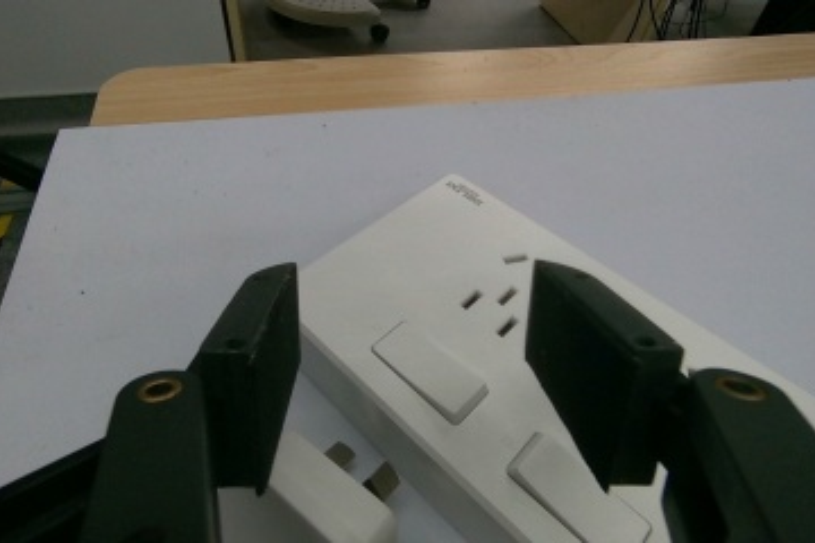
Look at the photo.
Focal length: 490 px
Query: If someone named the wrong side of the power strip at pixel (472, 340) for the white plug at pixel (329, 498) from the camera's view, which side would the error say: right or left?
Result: Right
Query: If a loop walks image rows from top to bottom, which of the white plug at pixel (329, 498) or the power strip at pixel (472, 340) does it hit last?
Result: The white plug
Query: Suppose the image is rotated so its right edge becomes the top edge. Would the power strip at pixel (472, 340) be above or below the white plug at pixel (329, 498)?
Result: Above
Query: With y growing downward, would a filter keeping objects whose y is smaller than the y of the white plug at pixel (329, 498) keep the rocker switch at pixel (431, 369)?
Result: Yes
